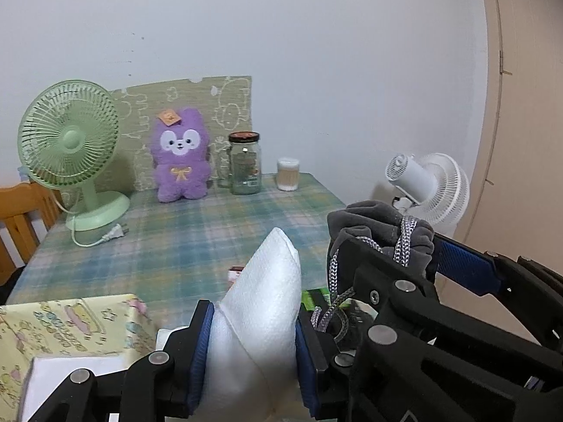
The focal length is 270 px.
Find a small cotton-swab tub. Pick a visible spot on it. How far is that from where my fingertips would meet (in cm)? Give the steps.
Where the fingertips would meet: pixel (248, 309), depth ≈ 13.1 cm
Small cotton-swab tub: pixel (287, 173), depth ≈ 62.5 cm
Forward = object depth − fingertip depth = 62.5 − 13.1 = 49.4 cm
Right of the fingertips ≈ 9.3 cm
Down from the fingertips ≈ -19.5 cm
Straight-line distance = √(forward² + right² + down²) = √(49.4² + 9.3² + (-19.5)²) = 53.9 cm
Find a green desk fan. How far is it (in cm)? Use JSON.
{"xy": [73, 144], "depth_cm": 38.4}
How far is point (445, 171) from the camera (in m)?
0.629
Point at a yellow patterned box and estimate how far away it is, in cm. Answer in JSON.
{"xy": [56, 339], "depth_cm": 22.4}
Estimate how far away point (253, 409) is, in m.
0.087
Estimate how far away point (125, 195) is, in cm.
65.8
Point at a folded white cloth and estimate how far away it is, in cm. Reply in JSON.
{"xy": [264, 310], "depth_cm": 9.5}
